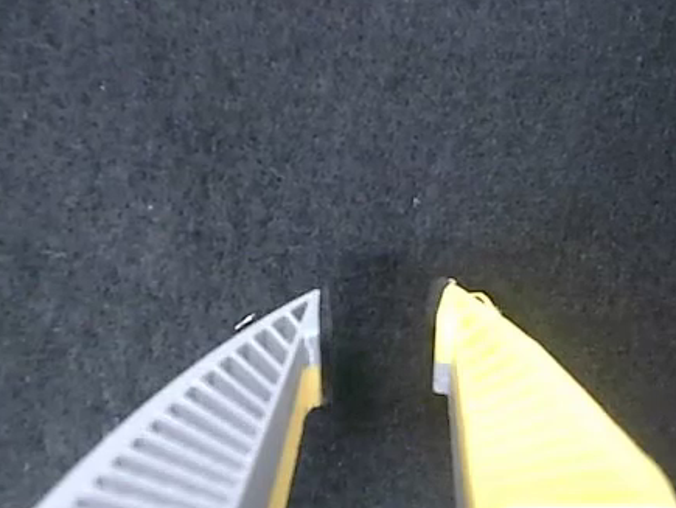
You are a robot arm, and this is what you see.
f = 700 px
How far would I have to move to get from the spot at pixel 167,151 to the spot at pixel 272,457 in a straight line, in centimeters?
6.6 cm
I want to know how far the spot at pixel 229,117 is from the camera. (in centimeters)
13.7 cm
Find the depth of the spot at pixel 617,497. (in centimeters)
8.3 cm
